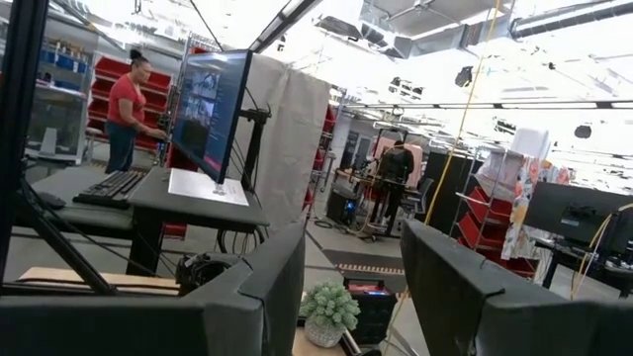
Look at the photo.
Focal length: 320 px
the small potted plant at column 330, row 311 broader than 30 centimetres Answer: no
